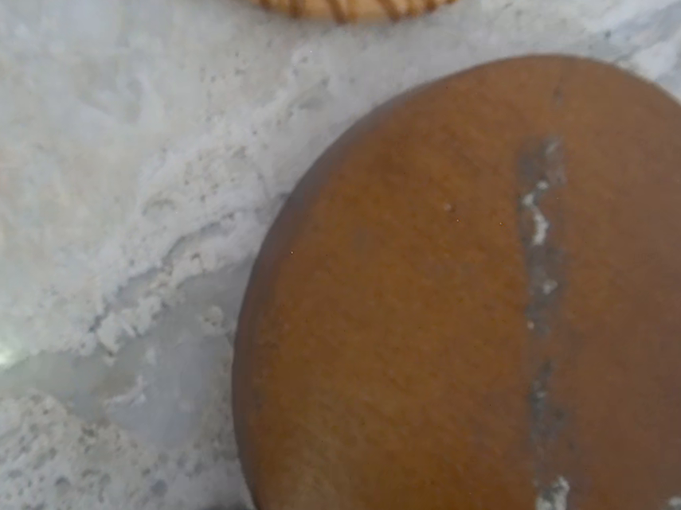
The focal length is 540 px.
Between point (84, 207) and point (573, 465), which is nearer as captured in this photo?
point (84, 207)

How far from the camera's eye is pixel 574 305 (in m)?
0.11

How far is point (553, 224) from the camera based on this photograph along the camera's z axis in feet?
0.34

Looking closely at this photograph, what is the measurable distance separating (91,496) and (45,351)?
2.6cm

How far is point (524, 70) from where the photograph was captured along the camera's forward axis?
0.10 meters

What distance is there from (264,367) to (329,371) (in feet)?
0.04

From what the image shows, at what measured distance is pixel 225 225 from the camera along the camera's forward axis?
0.09 metres

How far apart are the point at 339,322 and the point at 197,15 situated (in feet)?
0.17

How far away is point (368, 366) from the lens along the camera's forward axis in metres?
0.09

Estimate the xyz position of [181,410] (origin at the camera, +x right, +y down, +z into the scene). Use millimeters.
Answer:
(-29, 26, 92)

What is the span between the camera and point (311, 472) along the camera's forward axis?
8.9 cm

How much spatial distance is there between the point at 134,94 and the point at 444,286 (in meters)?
0.06

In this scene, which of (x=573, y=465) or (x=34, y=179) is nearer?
(x=34, y=179)

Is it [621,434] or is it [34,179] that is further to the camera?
[621,434]

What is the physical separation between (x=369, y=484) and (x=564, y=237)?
0.05 m

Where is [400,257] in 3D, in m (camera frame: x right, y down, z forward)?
(0.009, 0.000, 0.092)

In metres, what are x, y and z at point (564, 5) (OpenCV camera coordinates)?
(0.041, -0.045, 0.115)

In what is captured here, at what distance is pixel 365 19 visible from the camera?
95 millimetres

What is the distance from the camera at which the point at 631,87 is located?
0.11m

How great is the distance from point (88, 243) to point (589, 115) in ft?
0.29

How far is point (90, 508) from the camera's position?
86 mm
